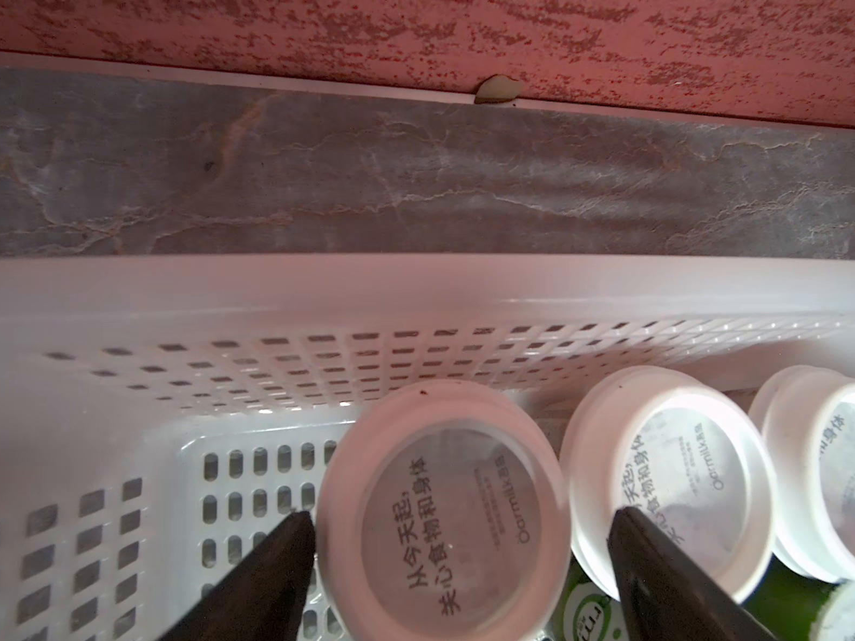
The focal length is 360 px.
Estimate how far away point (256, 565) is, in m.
0.074
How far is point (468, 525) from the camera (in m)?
0.098
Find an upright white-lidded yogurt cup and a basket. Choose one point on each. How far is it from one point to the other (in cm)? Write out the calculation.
Upright white-lidded yogurt cup: pixel (447, 515), depth ≈ 9.7 cm
Basket: pixel (454, 292), depth ≈ 8.1 cm
Offset in the image plane ≈ 5.4 cm
Depth offset = 9.7 − 8.1 = 1.6 cm
Straight-line distance = √(offset in the image plane² + depth offset²) = √(5.4² + 1.6²) = 5.6 cm
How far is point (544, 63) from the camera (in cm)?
21.9
